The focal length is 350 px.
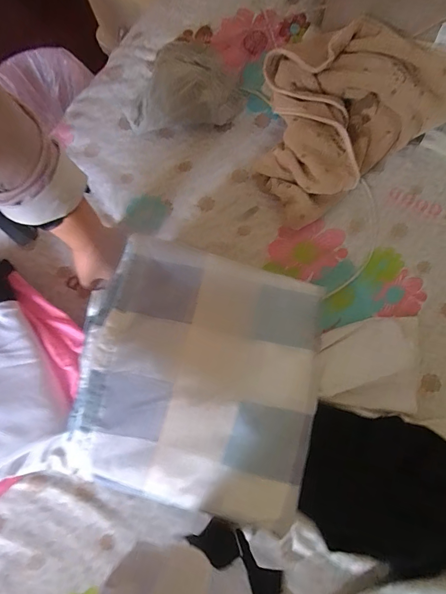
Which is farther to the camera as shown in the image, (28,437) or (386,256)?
(386,256)

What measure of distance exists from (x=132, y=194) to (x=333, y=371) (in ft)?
1.315

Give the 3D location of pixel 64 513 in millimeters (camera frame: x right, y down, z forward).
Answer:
(-211, 289, 447)

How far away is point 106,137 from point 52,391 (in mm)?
394

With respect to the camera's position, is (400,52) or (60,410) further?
(400,52)

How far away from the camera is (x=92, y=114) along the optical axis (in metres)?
0.595

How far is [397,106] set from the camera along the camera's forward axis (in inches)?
21.20

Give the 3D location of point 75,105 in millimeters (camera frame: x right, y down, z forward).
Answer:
(-249, -319, 603)

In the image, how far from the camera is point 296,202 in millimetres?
543

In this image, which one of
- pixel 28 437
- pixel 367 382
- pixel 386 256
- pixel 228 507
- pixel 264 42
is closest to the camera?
pixel 228 507

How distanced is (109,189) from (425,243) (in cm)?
49.7

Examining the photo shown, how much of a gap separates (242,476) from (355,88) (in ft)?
1.789

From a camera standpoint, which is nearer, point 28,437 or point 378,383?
point 28,437

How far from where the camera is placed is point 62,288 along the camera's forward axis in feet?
1.704

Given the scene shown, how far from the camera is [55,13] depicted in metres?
1.536

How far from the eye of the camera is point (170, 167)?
57.5cm

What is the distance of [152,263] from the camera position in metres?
0.445

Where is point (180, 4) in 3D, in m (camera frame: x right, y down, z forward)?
(-0.073, -0.490, 0.624)

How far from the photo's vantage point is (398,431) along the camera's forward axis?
18.30 inches

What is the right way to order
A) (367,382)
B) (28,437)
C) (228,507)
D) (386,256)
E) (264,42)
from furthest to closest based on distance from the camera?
(264,42), (386,256), (367,382), (28,437), (228,507)

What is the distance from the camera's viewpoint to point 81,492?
0.453 m

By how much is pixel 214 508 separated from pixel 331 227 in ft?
1.398

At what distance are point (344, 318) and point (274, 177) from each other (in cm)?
23.7
